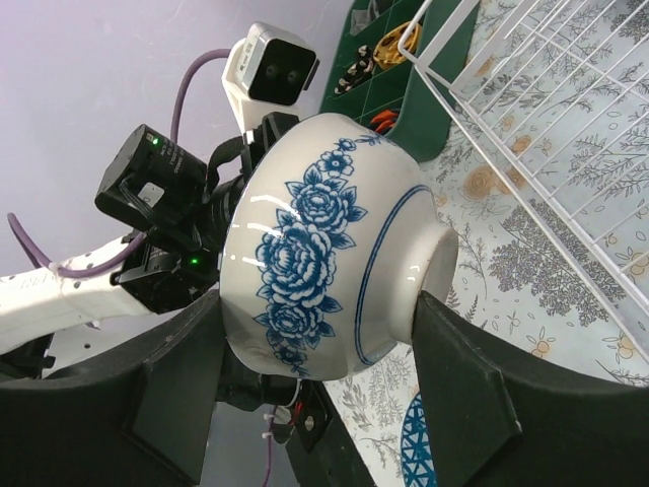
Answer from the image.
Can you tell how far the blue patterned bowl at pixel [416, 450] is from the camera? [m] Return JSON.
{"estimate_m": 0.318}

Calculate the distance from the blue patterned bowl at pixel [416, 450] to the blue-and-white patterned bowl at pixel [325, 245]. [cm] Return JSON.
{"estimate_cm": 26.7}

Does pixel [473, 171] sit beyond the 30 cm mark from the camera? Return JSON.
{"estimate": true}

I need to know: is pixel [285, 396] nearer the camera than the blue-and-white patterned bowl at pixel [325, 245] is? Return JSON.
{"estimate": false}

